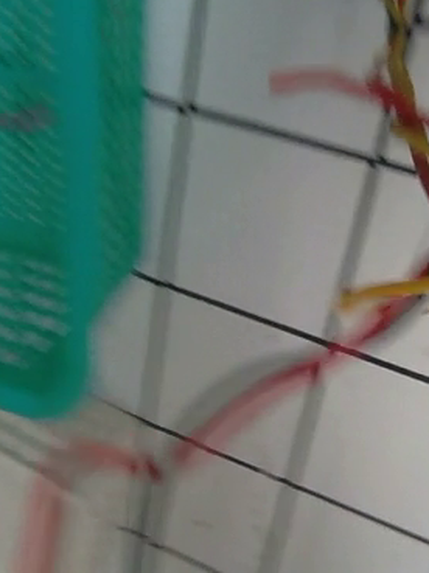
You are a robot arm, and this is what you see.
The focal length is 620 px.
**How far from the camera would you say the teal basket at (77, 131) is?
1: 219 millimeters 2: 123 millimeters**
1

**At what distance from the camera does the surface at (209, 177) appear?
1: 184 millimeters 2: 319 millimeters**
2

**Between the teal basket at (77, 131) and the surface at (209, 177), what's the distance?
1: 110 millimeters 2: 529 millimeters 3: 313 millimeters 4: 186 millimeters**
1

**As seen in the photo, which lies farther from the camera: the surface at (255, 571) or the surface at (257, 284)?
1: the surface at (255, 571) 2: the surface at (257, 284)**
1

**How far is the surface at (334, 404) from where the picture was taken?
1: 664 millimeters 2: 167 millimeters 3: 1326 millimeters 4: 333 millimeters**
4

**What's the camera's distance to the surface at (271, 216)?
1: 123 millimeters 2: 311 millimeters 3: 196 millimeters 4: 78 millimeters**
2

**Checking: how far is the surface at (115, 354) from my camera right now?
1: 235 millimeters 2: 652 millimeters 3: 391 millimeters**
3

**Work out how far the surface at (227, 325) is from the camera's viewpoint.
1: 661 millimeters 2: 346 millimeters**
2

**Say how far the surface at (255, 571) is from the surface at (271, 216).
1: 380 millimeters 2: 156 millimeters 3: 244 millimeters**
3

